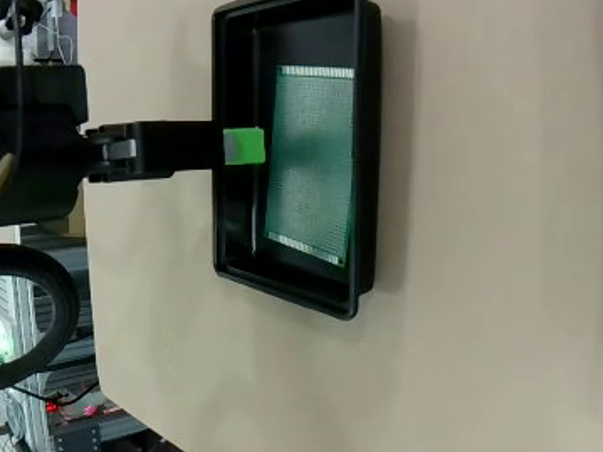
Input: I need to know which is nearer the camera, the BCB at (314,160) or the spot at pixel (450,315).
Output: The spot at pixel (450,315).
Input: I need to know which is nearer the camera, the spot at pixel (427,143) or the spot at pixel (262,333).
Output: The spot at pixel (427,143).
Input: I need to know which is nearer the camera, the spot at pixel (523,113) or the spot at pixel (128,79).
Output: The spot at pixel (523,113).
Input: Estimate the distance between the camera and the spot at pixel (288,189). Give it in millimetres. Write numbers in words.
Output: Four hundred three millimetres.
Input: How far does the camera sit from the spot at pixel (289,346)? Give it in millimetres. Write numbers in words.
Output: Four hundred sixteen millimetres.
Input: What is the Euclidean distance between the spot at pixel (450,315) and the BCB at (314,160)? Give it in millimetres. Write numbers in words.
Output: One hundred thirty-two millimetres.
